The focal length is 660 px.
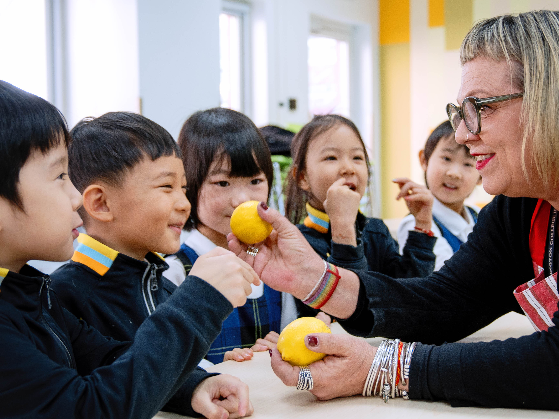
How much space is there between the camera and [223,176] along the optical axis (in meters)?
1.93

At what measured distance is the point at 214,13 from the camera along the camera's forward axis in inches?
187

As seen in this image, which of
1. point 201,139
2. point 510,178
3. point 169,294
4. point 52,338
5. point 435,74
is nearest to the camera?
point 52,338

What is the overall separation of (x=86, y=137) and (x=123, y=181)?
6.0 inches

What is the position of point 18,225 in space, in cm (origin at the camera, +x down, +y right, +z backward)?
(2, -35, -92)

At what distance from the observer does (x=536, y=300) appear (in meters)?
1.20

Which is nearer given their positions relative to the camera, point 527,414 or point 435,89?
point 527,414

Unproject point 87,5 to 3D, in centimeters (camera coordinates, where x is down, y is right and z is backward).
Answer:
(-130, -122, -430)

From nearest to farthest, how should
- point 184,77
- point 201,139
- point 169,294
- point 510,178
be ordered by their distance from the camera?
point 510,178 → point 169,294 → point 201,139 → point 184,77

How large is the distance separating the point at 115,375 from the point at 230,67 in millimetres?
5059

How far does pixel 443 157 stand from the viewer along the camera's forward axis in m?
2.94

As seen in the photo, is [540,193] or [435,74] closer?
[540,193]

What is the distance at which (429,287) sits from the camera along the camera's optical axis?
1.37 m

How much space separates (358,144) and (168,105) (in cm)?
229

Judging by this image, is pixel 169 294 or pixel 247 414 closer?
pixel 247 414

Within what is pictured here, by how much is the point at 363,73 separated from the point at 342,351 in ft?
20.5

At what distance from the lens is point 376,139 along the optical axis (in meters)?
7.14

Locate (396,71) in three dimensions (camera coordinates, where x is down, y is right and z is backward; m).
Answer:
(-1.48, 1.24, -7.02)

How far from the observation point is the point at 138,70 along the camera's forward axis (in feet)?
13.7

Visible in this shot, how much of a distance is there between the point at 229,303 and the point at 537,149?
0.59 m

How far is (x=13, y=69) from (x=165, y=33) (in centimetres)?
95

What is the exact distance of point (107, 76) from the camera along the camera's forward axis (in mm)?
4255

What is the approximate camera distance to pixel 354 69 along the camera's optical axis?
7.04 m
